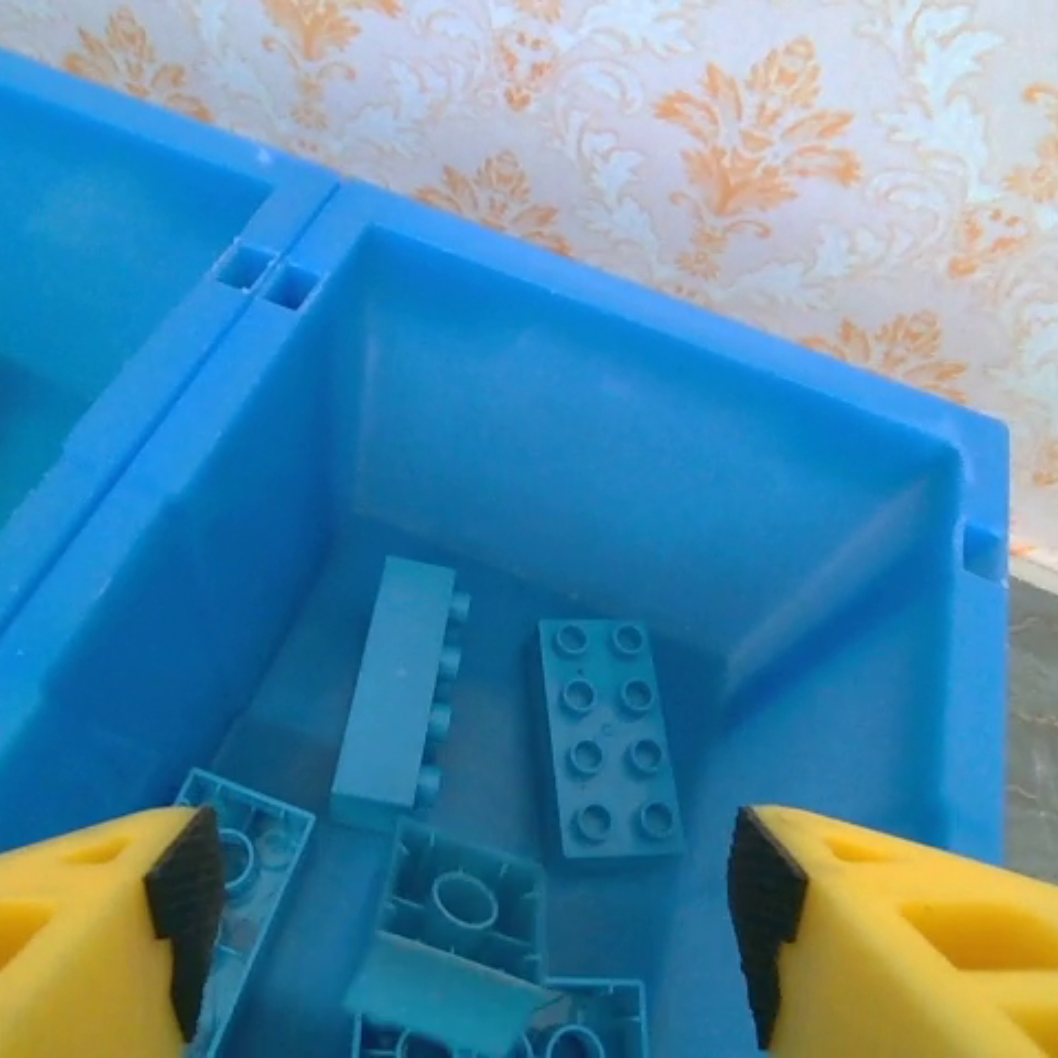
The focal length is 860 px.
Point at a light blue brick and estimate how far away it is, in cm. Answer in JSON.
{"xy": [386, 770], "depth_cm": 20.0}
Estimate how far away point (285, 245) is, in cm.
17.5
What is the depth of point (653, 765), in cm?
22.4
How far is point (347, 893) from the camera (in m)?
0.214
